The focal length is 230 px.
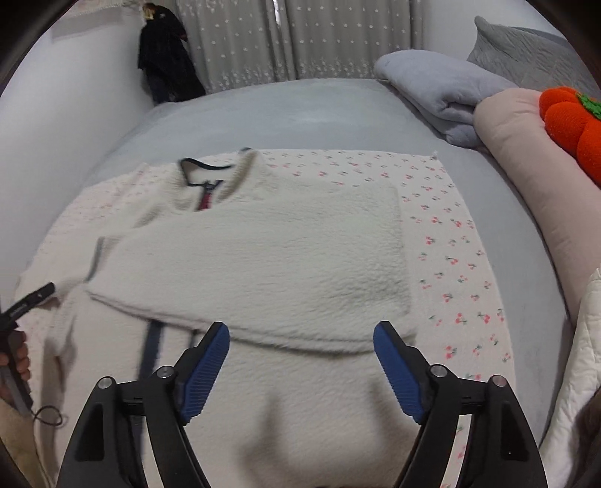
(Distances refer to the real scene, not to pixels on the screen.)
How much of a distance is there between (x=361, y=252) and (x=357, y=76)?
2066 mm

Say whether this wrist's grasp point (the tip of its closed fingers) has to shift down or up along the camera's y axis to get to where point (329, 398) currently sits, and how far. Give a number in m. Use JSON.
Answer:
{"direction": "down", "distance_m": 0.075}

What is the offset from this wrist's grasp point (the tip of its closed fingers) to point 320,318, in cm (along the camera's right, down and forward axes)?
(1.5, 1.1, 6.3)

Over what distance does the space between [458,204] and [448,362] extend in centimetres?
25.5

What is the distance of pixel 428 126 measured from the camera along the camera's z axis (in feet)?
1.641

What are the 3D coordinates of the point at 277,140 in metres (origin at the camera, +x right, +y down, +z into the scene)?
(-0.058, -0.280, 0.479)

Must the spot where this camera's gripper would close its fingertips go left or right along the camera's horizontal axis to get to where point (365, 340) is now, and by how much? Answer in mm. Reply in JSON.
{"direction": "right", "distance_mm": 50}

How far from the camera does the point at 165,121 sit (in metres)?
0.806

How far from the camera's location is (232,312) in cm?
20.6

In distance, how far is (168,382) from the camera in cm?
6.3

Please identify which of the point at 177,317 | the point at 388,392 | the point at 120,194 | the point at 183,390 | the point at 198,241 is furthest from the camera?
the point at 120,194

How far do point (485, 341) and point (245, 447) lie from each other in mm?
264

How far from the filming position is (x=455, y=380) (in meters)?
0.061

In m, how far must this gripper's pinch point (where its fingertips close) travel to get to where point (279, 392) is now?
0.087

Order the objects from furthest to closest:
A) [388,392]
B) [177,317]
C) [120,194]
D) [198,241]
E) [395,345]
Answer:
[120,194], [198,241], [177,317], [388,392], [395,345]

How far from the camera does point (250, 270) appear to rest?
0.235 meters

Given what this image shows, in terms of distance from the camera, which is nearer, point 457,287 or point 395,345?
point 395,345

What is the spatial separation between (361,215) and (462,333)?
0.176 metres

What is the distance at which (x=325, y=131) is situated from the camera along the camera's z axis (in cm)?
49.1

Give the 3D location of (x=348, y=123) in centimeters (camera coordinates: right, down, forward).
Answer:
(11.9, -35.8, 51.4)

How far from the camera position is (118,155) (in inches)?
26.07

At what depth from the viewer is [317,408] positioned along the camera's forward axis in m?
0.161

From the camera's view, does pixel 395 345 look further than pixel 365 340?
No

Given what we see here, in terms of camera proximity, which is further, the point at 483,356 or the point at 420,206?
the point at 420,206

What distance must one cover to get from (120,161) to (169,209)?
607mm

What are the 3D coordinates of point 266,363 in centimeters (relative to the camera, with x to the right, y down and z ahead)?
(-3.1, 8.9, 18.8)

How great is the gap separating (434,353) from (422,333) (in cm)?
2.6
